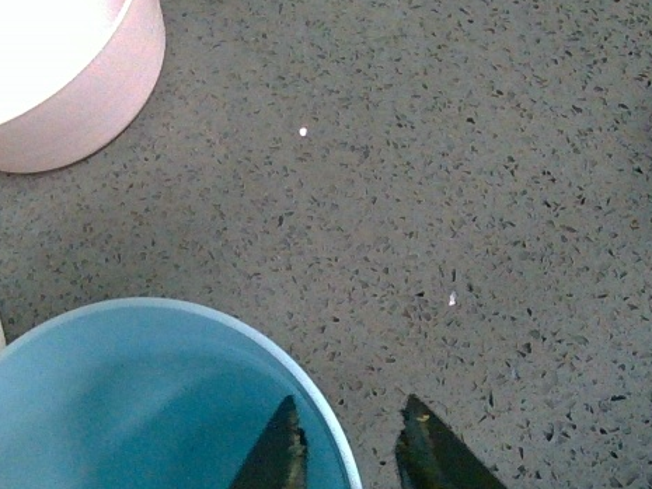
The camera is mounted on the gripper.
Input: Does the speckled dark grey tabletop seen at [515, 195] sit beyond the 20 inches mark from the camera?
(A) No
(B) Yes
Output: (A)
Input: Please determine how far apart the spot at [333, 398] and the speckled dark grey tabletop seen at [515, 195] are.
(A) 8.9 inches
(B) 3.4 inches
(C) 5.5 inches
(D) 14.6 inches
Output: (B)
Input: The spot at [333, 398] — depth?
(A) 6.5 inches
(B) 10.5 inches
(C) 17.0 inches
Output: (A)
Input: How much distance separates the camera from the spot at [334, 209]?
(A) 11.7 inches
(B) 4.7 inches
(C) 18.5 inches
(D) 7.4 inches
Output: (D)
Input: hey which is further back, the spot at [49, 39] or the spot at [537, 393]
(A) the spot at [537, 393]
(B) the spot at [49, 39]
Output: (B)
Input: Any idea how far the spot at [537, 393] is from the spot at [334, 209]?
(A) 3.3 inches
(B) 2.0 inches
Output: (A)
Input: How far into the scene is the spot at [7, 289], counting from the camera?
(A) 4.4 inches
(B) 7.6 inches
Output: (B)
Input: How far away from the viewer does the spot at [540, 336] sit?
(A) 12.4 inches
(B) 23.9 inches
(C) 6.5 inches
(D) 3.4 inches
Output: (C)
